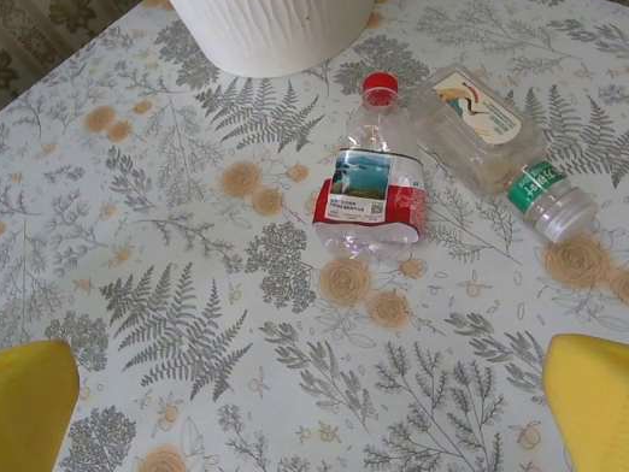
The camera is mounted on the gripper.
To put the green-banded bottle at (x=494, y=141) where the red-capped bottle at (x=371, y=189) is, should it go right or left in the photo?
left
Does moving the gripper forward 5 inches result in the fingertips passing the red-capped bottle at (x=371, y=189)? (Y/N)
N
